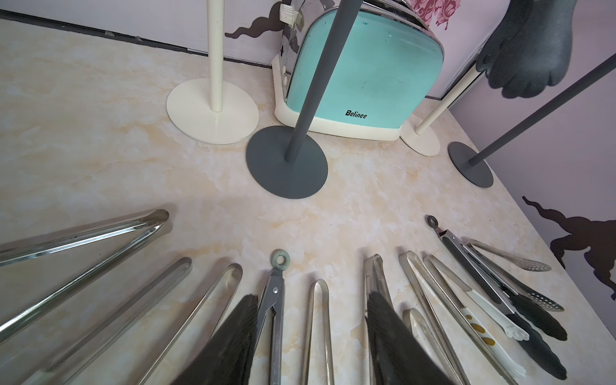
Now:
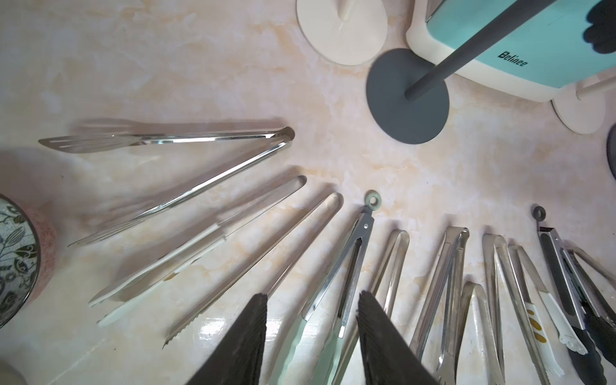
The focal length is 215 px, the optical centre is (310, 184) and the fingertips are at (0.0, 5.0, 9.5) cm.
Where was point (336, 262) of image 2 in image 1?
[247, 351]
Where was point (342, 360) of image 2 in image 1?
out of view
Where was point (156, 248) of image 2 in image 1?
out of view
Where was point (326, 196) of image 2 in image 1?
[222, 273]
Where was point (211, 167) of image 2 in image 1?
[49, 285]
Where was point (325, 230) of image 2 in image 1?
[226, 315]
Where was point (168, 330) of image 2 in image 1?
out of view
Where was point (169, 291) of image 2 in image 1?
out of view
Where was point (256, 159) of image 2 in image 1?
[117, 257]
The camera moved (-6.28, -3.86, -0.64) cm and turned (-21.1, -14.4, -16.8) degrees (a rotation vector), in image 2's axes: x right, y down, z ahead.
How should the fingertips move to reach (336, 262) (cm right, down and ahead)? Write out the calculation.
Same point in image 1: (247, 351)
Lens distortion: small
With the camera's turn undone = (247, 351) rotated by (21.1, 14.4, 16.8) degrees = (282, 232)
Shift in x = 282 − 336 = -54 px
Pixels from centre = 282 − 310 = -28 px
Depth = (focal length × move right − pixels from centre × move ahead) ÷ shift = (215 × (-6.28) − (-28) × (-0.64)) ÷ (-54) = (-1350.2 − 17.92) ÷ (-54) = -1368.12 ÷ (-54) = 25.3 cm
Right of the camera ≈ 3.1 cm
Down from the camera ≈ 8.6 cm
From the fingertips = (right, down, depth) − fingertips = (3.1, 8.6, 25.3) − (0.0, 5.0, 9.5) = (3.1, 3.6, 15.8) cm
Would the fingertips close on that exact spot? no
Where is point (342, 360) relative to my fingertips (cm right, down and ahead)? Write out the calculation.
Same point in image 1: out of view, so can't triangulate
Estimated depth ≈ 26.0 cm
Right of the camera ≈ 4.0 cm
Down from the camera ≈ 19.9 cm
From the fingertips = (right, down, depth) − fingertips = (4.0, 19.9, 26.0) − (0.0, 5.0, 9.5) = (4.0, 14.9, 16.5) cm
Would the fingertips close on that exact spot? no
